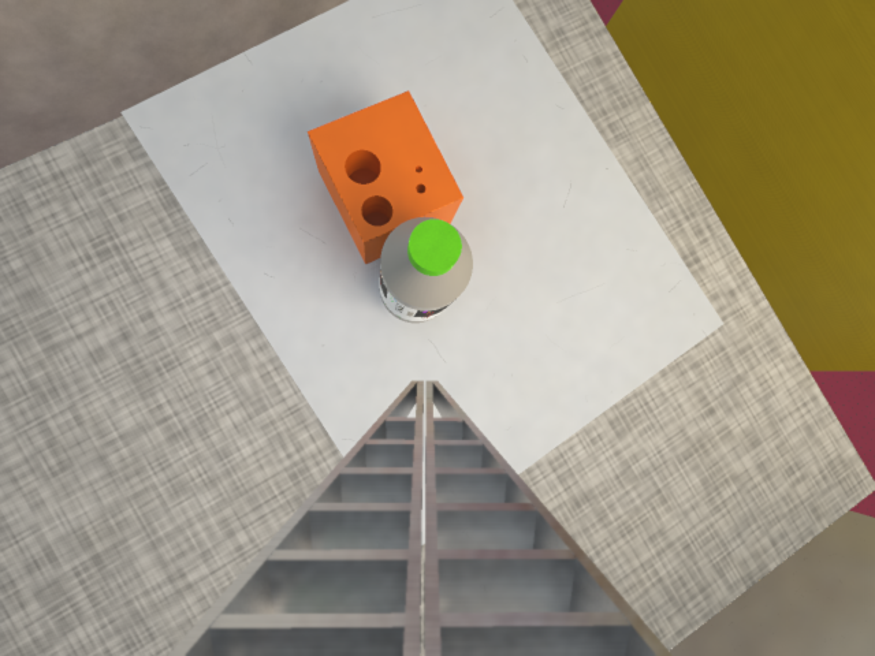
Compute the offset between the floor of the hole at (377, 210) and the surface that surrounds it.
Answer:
~3.4 cm
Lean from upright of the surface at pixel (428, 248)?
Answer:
~90°
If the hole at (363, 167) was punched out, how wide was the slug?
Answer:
~2.5 cm
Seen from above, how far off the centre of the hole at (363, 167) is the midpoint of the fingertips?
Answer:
~15.2 cm
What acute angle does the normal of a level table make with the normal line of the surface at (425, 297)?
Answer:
~57°
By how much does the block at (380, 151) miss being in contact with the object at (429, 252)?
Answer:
~0.5 cm
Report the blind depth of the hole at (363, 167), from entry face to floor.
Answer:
~3.1 cm
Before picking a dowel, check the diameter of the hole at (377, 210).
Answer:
~2.2 cm
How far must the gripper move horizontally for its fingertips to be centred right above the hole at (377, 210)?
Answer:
~12.0 cm
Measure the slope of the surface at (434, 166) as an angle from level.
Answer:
~0°
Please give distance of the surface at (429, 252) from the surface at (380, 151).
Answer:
~11.6 cm
